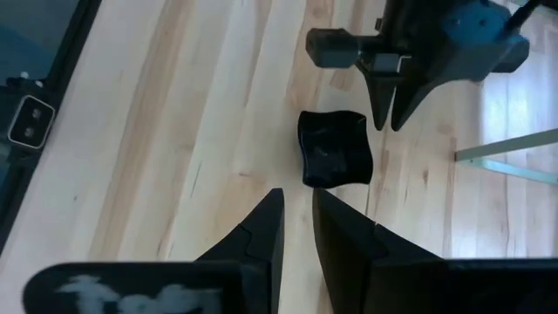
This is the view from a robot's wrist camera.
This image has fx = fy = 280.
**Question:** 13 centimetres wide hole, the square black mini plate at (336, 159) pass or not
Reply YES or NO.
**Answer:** YES.

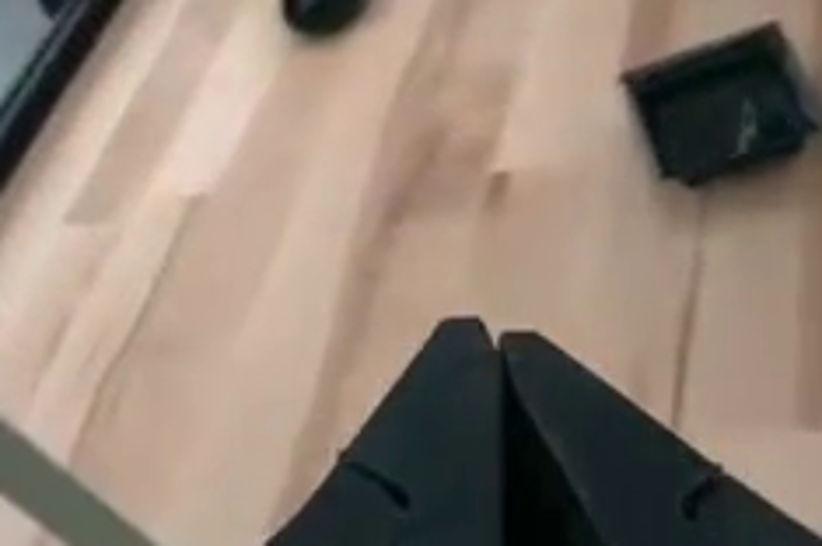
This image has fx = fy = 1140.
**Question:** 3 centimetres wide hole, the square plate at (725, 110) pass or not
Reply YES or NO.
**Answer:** NO.

